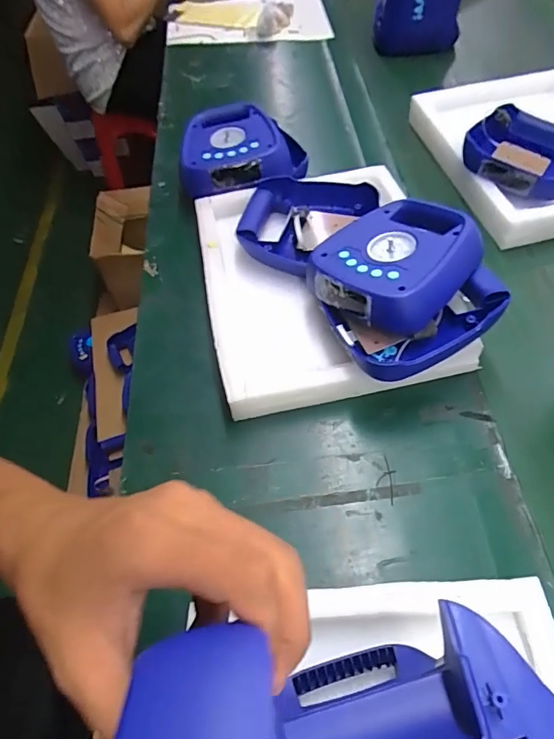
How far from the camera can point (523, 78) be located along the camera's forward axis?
2.783 ft

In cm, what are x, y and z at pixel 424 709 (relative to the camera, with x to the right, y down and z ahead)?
(6.3, 14.6, 19.2)

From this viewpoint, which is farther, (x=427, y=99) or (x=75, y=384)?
(x=75, y=384)

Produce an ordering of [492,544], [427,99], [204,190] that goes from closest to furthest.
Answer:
[492,544], [204,190], [427,99]

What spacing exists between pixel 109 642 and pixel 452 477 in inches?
14.62

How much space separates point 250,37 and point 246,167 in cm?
57.8

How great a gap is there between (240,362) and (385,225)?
0.227 meters

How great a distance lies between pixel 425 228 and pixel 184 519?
44.8cm

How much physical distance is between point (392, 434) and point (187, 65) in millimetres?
915

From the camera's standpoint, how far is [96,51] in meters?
1.358

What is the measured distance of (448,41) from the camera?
1.012 metres

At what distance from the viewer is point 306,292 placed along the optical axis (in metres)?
0.599

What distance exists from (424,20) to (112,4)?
750 mm

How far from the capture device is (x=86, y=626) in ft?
0.604

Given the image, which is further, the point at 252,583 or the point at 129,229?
the point at 129,229

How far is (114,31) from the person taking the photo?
50.22 inches

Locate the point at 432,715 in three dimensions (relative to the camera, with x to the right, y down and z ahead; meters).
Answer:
(0.066, 0.146, 0.189)

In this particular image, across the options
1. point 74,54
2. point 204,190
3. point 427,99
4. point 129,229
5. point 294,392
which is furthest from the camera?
point 129,229

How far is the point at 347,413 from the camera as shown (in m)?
0.519

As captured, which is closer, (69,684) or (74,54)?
(69,684)

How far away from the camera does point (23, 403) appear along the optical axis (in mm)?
1514

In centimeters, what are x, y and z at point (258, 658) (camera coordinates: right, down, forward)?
(-0.6, 9.8, 15.5)

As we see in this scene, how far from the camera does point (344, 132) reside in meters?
0.818
